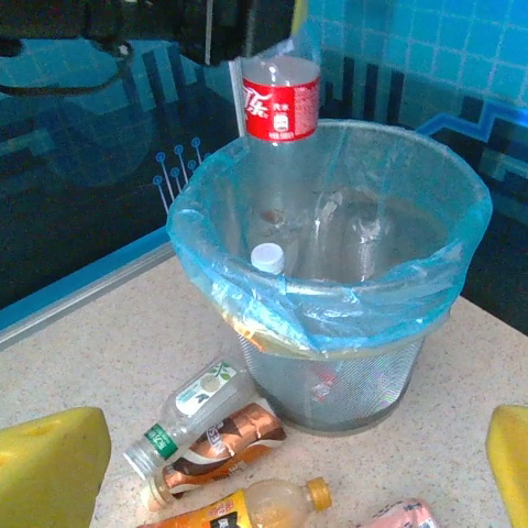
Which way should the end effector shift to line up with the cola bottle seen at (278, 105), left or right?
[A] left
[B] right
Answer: A
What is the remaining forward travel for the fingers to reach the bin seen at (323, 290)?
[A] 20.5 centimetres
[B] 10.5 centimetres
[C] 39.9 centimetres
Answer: A
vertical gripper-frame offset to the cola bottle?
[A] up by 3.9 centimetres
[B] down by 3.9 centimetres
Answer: A
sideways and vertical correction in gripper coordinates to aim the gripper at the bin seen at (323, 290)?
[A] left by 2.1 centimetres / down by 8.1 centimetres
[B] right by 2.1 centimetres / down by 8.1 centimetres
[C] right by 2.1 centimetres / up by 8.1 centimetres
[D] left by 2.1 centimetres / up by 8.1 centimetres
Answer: B
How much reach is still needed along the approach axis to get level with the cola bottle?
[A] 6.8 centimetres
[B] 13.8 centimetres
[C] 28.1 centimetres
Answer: C
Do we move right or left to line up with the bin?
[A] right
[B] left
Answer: A
